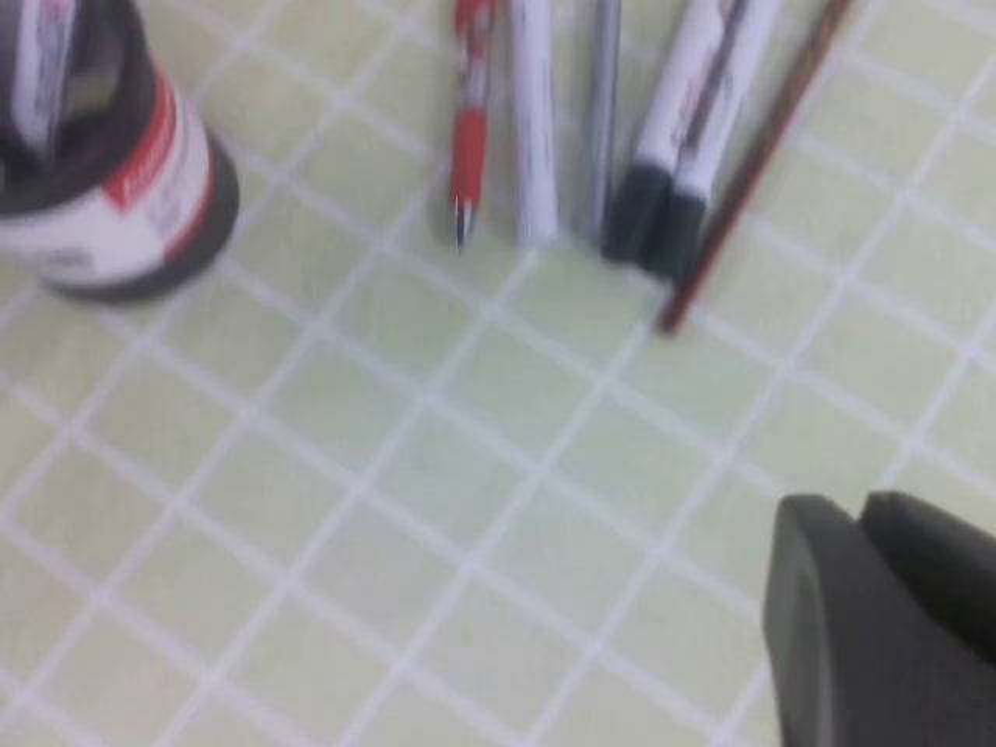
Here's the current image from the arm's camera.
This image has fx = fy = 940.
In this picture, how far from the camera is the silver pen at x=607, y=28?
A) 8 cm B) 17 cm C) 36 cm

C

